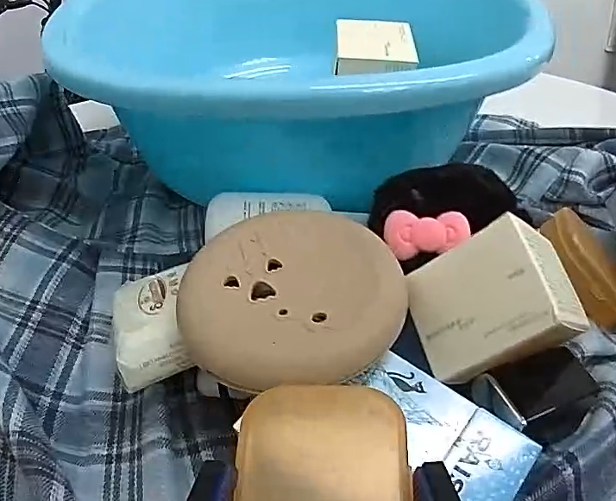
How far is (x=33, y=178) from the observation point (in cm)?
31.1

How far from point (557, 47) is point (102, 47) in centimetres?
185.9

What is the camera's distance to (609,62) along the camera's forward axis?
1753 millimetres

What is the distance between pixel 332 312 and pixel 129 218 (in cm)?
17.6

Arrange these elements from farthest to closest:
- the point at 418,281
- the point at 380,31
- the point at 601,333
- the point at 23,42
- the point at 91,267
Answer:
1. the point at 23,42
2. the point at 380,31
3. the point at 91,267
4. the point at 601,333
5. the point at 418,281

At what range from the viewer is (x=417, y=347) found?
0.187m

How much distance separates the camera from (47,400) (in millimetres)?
202

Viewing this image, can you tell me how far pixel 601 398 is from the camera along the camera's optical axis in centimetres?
18.8

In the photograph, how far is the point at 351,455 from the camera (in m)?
0.110

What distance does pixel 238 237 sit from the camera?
201 mm

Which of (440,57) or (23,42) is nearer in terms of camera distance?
(440,57)

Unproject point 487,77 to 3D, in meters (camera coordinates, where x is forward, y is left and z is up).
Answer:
(0.210, -0.075, 0.076)

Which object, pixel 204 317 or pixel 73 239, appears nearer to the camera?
pixel 204 317

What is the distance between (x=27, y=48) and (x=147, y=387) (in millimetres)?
2184

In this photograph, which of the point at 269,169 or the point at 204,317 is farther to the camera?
the point at 269,169

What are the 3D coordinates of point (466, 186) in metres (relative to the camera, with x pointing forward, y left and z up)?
(0.217, -0.066, 0.029)

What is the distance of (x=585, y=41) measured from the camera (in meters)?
1.702

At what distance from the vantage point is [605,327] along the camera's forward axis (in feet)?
0.752

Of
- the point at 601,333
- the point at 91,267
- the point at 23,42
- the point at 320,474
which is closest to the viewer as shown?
the point at 320,474

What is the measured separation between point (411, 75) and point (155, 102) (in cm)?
10.1

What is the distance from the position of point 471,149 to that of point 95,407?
288mm

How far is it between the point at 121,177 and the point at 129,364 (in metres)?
0.210

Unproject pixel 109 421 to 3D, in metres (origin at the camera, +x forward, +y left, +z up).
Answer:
(0.199, 0.083, -0.068)
